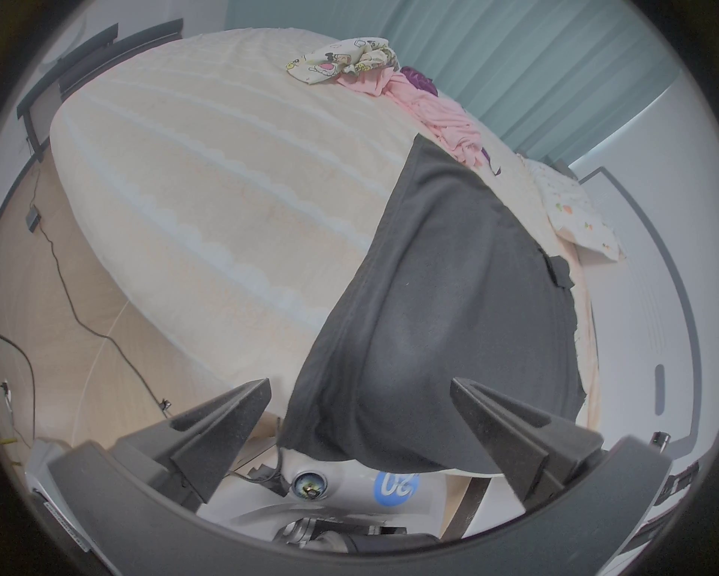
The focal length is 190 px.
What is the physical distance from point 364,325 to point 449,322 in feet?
0.268

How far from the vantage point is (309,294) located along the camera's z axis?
0.131m

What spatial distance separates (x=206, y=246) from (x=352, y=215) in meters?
0.121

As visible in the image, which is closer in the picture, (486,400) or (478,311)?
(486,400)

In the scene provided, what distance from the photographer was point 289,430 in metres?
0.100

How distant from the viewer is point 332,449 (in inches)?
4.17

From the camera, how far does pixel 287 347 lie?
0.378 feet

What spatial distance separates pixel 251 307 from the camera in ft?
0.374

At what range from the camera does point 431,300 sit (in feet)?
0.532

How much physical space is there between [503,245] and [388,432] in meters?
0.304

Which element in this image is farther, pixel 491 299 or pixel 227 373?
pixel 491 299

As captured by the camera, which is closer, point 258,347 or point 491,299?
point 258,347

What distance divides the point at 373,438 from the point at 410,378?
1.97 inches

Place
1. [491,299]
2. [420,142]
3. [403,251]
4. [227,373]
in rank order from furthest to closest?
1. [420,142]
2. [491,299]
3. [403,251]
4. [227,373]

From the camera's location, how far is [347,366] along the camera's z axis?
0.121 meters

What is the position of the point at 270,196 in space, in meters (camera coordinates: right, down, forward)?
(-0.074, -0.077, 0.145)

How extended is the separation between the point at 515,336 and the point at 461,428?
139 millimetres

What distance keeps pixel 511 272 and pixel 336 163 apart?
28.2cm

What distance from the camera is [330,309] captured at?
0.132m

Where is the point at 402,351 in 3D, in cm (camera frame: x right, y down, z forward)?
(3.2, 4.7, 13.9)

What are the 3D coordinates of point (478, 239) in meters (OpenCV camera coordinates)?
(0.159, -0.064, 0.230)

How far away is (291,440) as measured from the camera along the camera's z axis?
3.90 inches

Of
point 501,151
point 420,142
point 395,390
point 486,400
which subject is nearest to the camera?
point 486,400
